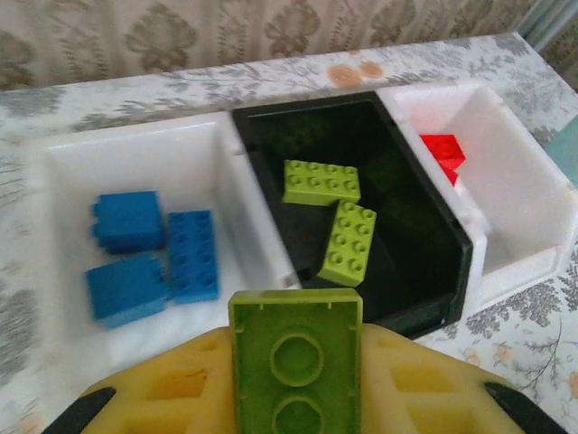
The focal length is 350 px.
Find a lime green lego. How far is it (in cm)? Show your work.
Pixel: (320, 184)
Endpoints: (285, 180), (358, 188)
Span in pixels = √((358 - 285)² + (188 - 180)²) = 73 px
Actual span ≈ 6.2 cm
Distance = focal length · actual span / span in pixels = 350 · 6.2 / 73 = 29.7 cm
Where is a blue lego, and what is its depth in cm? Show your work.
Pixel: (129, 291)
Endpoints: (118, 261), (136, 319)
Span in pixels = √((136 - 118)² + (319 - 261)²) = 61 px
Actual span ≈ 4.0 cm
Distance = focal length · actual span / span in pixels = 350 · 4.0 / 61 = 23.0 cm
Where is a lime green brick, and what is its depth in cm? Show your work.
Pixel: (346, 258)
Endpoints: (330, 238), (370, 250)
Span in pixels = √((370 - 330)² + (250 - 238)²) = 42 px
Actual span ≈ 3.2 cm
Distance = focal length · actual span / span in pixels = 350 · 3.2 / 42 = 26.7 cm
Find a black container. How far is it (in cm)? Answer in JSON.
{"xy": [412, 289], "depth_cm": 27.9}
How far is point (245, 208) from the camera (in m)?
0.21
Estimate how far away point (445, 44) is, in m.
0.48
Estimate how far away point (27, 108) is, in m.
0.30
